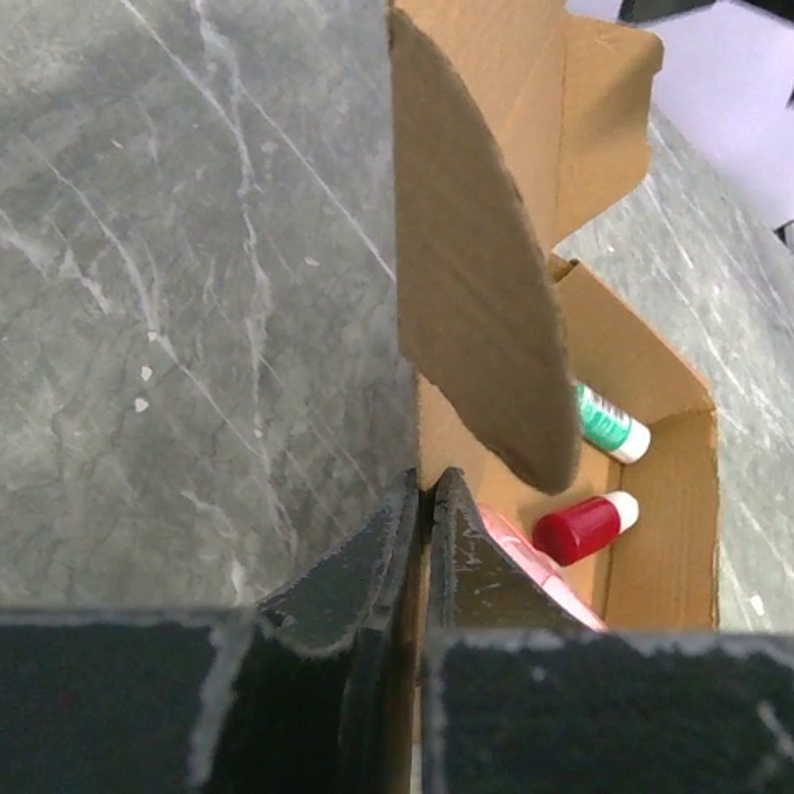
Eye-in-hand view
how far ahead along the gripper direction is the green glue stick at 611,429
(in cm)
About 11.1 cm.
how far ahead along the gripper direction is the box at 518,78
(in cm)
About 9.8 cm.
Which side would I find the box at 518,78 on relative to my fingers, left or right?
The box at 518,78? right.
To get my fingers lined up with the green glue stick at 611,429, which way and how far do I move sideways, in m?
Looks like 0.071 m to the right.
